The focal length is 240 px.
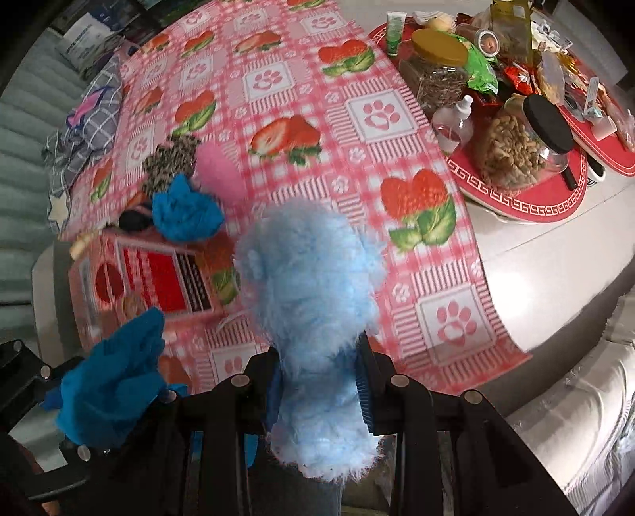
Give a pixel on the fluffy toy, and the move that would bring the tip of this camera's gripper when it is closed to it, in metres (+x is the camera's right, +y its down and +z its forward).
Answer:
(313, 301), offset (-0.003, -0.023, -0.017)

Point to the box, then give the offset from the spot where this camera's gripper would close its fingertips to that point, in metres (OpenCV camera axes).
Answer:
[151,285], offset (-0.137, -0.026, 0.039)

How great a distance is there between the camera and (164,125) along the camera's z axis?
298 millimetres

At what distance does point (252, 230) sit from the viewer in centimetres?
13.4

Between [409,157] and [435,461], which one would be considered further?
[409,157]

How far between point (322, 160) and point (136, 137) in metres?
0.368

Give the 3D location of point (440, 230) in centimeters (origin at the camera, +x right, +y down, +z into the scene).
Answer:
(12.6, -4.4, 22.8)

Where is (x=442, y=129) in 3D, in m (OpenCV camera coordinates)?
(0.236, -0.272, 0.363)

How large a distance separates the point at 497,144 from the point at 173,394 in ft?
1.854

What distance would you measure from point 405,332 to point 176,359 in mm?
291

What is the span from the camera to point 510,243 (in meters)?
0.600

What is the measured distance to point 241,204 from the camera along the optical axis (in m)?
0.268

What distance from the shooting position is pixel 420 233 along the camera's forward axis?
23.3 centimetres

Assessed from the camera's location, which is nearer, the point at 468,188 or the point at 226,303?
the point at 226,303

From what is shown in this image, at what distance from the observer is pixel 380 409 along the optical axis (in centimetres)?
6.9

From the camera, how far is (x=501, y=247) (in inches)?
23.94

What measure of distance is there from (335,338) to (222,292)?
0.669 ft

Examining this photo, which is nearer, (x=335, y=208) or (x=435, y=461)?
(x=435, y=461)

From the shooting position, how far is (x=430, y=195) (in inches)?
9.02
